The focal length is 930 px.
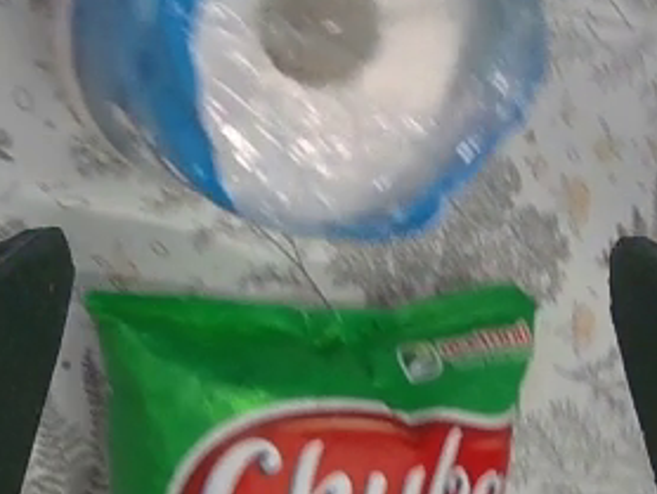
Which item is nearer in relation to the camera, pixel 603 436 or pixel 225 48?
pixel 225 48

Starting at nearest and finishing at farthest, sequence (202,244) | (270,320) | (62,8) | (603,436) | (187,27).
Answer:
(187,27) < (62,8) < (270,320) < (202,244) < (603,436)

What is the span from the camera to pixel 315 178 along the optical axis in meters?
0.23

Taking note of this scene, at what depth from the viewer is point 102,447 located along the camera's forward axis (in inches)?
13.44

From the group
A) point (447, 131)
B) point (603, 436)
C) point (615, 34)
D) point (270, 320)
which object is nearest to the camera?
point (447, 131)

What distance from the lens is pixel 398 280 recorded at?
38.3cm

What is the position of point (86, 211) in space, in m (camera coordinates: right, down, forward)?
(-0.084, -0.013, 0.326)

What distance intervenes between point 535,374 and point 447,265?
0.232 feet

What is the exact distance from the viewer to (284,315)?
324 mm

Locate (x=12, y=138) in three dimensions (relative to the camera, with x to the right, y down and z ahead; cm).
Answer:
(-10.6, -3.7, 31.1)

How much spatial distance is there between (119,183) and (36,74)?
47mm

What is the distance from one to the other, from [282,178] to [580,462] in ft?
0.92

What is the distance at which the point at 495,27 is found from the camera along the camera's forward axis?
24.6 cm

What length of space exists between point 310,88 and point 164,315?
0.319 ft

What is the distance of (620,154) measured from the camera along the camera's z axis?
0.42 m

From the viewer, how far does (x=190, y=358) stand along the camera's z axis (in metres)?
0.29

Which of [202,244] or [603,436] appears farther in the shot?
[603,436]

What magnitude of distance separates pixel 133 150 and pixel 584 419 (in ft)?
0.86

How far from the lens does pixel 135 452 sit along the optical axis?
29.3 centimetres

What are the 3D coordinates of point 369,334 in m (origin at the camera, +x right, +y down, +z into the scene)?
(0.015, 0.031, 0.343)

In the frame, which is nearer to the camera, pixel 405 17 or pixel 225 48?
pixel 225 48

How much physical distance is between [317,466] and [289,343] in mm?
43

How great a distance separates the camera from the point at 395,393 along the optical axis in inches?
12.62
